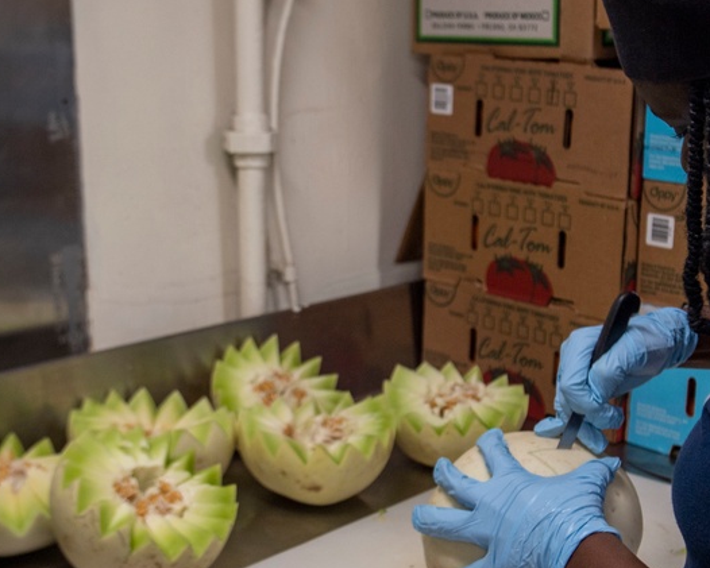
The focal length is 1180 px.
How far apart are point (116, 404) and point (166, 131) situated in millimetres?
509

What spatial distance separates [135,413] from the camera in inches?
69.4

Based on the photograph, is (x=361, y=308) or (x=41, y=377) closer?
(x=41, y=377)

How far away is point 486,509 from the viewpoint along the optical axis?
1199 millimetres

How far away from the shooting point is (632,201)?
1941 mm

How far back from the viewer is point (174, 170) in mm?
2055

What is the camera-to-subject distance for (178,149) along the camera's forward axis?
2.05 m

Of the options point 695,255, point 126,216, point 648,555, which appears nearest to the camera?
point 695,255

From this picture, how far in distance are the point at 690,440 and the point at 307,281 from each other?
1.27 metres

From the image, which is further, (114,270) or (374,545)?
(114,270)

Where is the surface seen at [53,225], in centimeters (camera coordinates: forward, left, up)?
(190, 47, 9)

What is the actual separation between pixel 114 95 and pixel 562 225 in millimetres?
781

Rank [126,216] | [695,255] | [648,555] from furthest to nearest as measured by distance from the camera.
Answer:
[126,216] → [648,555] → [695,255]

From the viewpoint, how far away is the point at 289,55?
2183 millimetres

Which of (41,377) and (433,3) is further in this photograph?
(433,3)

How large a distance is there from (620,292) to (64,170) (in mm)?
930

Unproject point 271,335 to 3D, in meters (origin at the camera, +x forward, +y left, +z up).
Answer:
(2.06, 0.14, -0.09)

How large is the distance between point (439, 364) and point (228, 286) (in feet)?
1.47

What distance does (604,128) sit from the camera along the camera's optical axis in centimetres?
195

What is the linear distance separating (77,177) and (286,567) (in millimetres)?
756

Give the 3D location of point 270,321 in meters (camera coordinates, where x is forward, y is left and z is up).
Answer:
(2.05, 0.14, -0.07)

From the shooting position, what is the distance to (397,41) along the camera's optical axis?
7.78 ft

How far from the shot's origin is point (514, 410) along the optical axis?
181 cm
